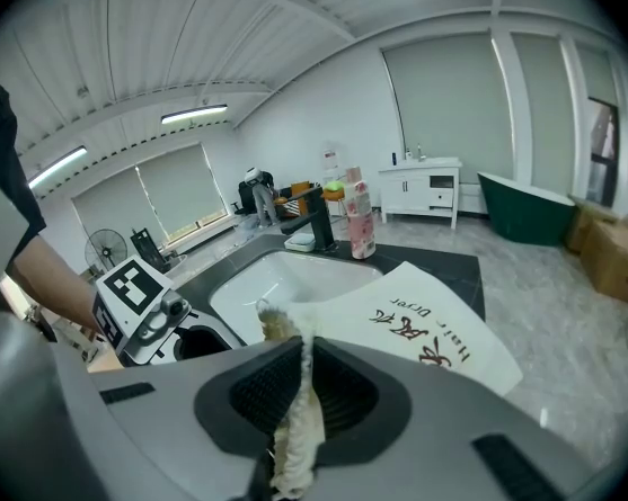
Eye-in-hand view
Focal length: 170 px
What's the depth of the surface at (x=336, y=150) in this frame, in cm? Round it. The surface at (x=336, y=150) lies at roughly 277 centimeters from the camera.
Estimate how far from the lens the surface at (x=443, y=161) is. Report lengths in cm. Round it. The surface at (x=443, y=161) has a depth from the camera of 176 centimeters.
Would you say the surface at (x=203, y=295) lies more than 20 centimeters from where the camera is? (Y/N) Y.
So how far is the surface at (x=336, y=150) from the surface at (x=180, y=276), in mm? The 3D distance between the surface at (x=336, y=150) and the surface at (x=180, y=276) comes to 3659 millimeters.
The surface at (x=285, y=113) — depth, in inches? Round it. The surface at (x=285, y=113) appears at a camera distance of 115 inches.
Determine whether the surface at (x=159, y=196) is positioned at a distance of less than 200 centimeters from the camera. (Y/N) N.
